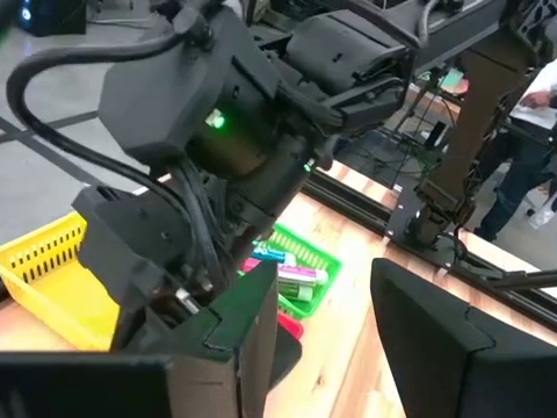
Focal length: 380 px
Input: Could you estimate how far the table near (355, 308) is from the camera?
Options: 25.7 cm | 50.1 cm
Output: 50.1 cm
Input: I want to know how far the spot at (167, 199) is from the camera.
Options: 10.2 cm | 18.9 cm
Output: 18.9 cm
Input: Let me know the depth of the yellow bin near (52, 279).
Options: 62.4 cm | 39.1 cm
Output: 39.1 cm
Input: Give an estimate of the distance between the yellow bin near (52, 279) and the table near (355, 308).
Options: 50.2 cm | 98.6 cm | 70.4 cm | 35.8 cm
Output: 35.8 cm
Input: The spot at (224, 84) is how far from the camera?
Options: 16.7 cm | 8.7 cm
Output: 16.7 cm
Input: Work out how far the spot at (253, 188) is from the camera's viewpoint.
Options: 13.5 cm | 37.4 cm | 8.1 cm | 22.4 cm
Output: 22.4 cm
